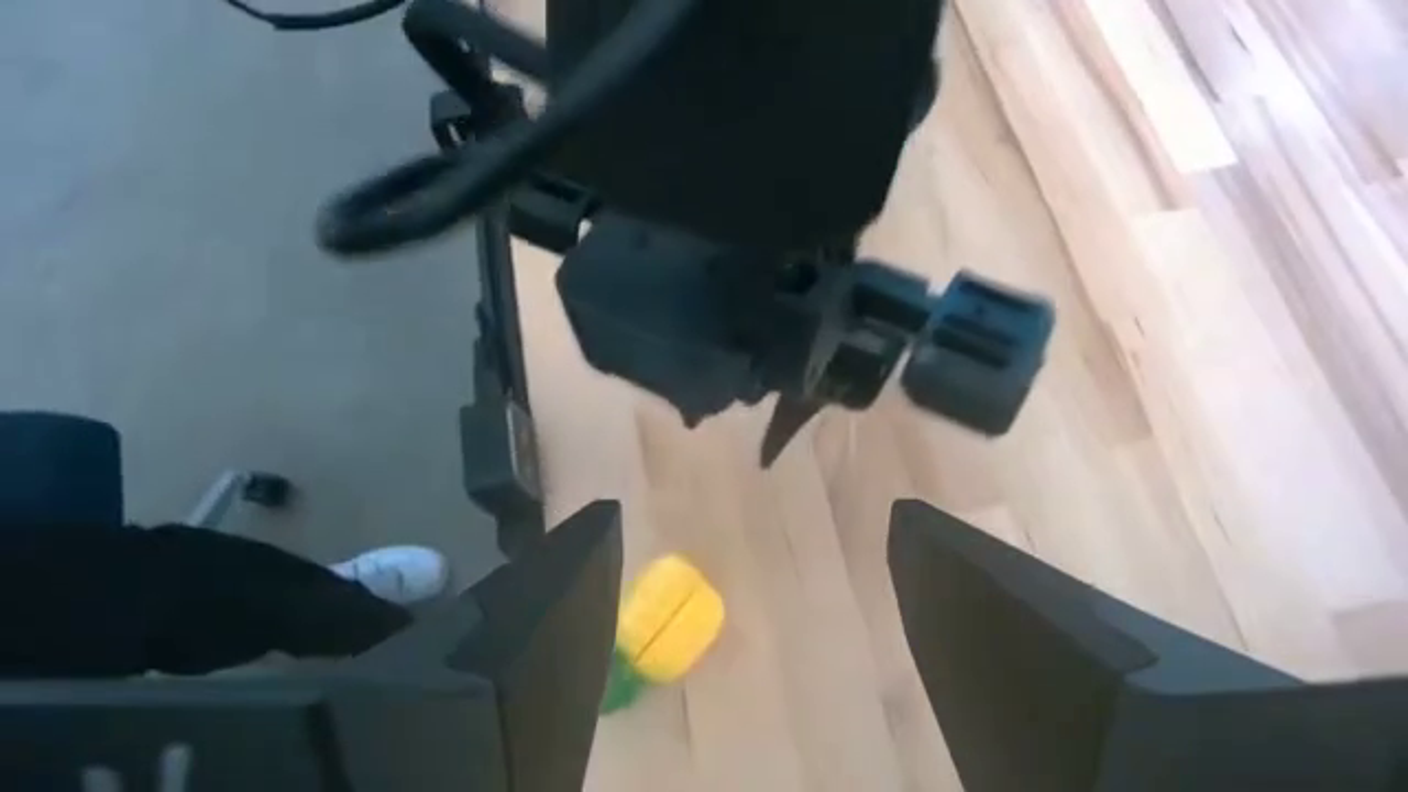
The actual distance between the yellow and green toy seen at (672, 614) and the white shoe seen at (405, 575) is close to 38 inches.
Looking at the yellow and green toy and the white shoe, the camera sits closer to the yellow and green toy.
